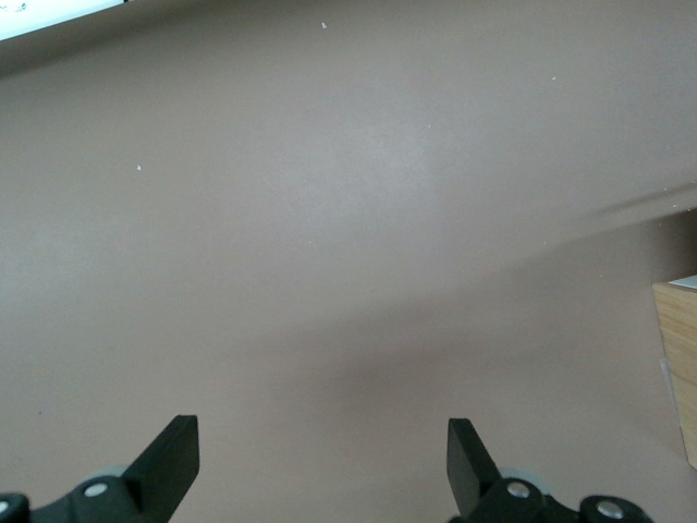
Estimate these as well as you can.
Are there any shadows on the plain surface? Yes, there are soft shadows on it.
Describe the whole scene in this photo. A plain, greyish-brown surface with a few tiny white specks fills most of the view, with soft shadows toward the right. Two black gripper fingers reach in from the bottom edge. Part of a light wood-coloured object shows at the right edge, and a bright white patch is in the top left corner.
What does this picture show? It shows a mostly bare greyish-brown surface seen past two black gripper fingers, with part of a wood-coloured object at the right edge.
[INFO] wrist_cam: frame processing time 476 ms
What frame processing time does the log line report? The log line reports 476 ms.
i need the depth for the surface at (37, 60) 0.567 m.
